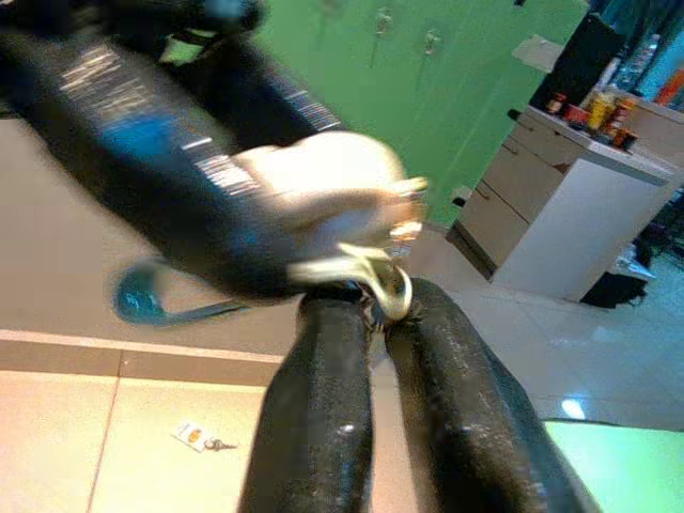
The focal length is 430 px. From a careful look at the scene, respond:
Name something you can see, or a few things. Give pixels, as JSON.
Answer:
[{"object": "small metal ring", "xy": [387, 286]}]

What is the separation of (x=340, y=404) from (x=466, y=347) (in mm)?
23

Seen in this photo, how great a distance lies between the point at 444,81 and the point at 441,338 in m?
0.758

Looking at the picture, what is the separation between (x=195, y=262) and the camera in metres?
0.075

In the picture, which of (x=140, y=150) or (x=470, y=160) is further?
(x=470, y=160)

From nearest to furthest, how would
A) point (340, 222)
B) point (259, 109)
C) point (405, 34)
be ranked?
point (340, 222)
point (259, 109)
point (405, 34)

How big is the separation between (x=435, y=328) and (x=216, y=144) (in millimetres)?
50

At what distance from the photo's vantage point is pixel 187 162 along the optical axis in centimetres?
7.2

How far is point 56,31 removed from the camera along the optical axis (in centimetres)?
8.5

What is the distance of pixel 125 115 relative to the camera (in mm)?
74

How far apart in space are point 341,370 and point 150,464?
95.7 cm

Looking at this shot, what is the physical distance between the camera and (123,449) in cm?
85.0

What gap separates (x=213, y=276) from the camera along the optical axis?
7.5cm

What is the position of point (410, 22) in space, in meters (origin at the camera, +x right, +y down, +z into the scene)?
(0.108, -0.360, 0.681)

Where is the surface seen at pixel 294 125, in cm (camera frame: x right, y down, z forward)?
(-1.3, -3.3, 11.4)

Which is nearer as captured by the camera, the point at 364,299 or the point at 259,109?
the point at 364,299

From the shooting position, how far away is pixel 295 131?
11.4 centimetres

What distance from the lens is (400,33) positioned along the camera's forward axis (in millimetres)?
686
